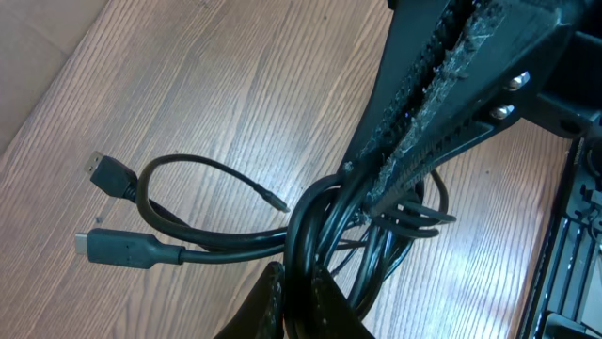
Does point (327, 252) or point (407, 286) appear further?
point (407, 286)

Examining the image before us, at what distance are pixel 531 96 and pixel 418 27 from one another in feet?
0.169

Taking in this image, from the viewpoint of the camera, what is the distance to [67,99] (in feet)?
1.447

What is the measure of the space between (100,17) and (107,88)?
0.396 feet

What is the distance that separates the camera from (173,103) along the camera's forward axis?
0.448 metres

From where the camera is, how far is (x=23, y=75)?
40.7 centimetres

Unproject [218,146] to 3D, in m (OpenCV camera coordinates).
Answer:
(-0.119, -0.033, 0.438)

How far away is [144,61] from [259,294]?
0.487m

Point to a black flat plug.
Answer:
(101,171)

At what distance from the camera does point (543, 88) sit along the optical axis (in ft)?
0.371

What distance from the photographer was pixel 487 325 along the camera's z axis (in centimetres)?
40.9

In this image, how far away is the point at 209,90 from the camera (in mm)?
454

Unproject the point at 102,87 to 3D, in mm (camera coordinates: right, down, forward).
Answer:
(-294, -122, 447)

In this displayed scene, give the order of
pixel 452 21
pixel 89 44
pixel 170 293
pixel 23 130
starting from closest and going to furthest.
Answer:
pixel 452 21 < pixel 170 293 < pixel 23 130 < pixel 89 44

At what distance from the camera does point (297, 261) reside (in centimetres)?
8.9

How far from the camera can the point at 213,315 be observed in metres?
0.395

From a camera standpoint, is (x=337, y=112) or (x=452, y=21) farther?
(x=337, y=112)

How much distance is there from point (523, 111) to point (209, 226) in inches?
14.97
